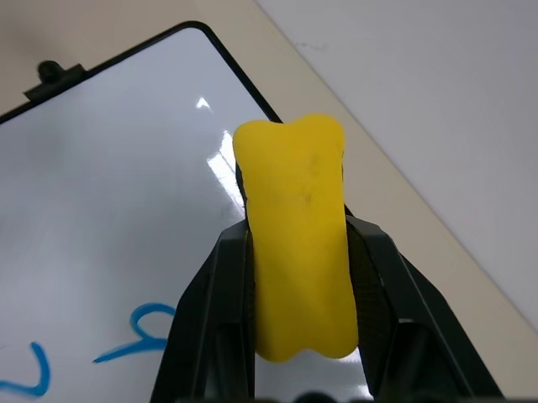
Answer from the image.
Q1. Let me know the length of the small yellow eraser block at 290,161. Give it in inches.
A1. approximately 2.3 in

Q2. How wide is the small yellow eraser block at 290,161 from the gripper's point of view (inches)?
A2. approximately 0.9 in

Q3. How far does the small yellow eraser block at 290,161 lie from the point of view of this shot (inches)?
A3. approximately 3.6 in

